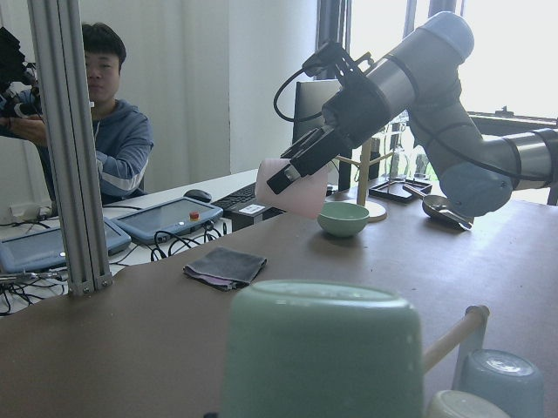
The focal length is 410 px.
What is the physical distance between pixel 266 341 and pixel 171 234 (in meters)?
1.116

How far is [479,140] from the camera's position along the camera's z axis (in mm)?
502

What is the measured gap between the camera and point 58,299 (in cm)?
68.1

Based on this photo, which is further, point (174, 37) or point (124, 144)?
point (174, 37)

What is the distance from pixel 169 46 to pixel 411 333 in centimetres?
278.7

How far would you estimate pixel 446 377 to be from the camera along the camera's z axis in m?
0.536

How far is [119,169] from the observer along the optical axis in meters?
1.379

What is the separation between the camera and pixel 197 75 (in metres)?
2.585

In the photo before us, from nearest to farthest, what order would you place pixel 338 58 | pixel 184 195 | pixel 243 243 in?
pixel 338 58, pixel 243 243, pixel 184 195

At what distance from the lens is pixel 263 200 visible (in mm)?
511

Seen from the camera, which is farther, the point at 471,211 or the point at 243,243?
the point at 243,243

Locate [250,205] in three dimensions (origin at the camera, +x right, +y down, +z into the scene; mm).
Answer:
(-93, -20, 1316)

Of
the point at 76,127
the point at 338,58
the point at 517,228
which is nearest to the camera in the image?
the point at 338,58

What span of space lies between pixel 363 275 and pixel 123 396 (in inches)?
18.94

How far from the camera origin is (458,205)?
1.725 feet

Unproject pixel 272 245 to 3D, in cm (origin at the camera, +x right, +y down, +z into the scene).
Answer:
(-1.6, 7.7, 92.8)

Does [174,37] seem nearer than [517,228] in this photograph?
No

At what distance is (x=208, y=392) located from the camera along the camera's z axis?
0.501 metres

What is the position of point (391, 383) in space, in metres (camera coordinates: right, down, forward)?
(0.026, 0.040, 0.094)

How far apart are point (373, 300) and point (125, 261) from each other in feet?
3.395

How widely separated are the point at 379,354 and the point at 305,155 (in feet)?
1.289

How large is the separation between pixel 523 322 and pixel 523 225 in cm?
53.0

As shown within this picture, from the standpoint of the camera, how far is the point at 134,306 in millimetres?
674
